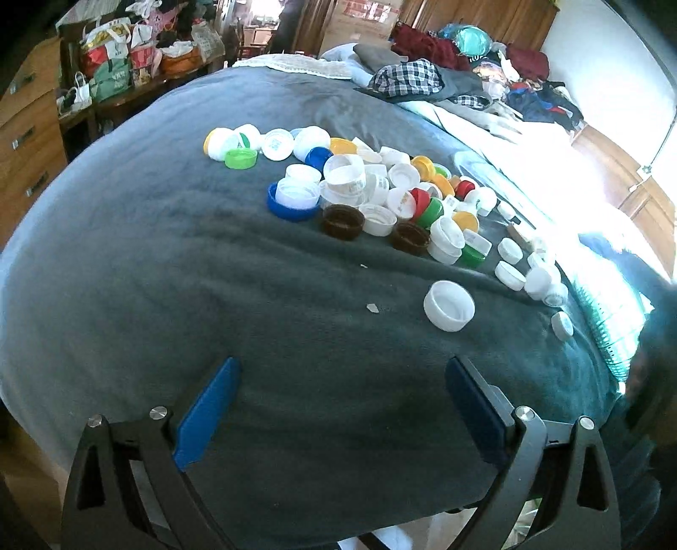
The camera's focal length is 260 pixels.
For this image, determine the depth of pixel [273, 94]. Don't use digits. -> thirty-eight centimetres
How far back from the lens is pixel [134, 231]? Don't use digits. -> thirteen centimetres
Would you say pixel [295, 254] sits under 20 centimetres away from the camera? -> yes
I want to know how far pixel [232, 422] is from the camera. Don't use digits. -> nine centimetres
Next: pixel [379, 73] or pixel [357, 194], which is closer to the camera? -> pixel [357, 194]
How far away from the viewer does pixel [215, 303] sit? Don't use digits. -> twelve centimetres
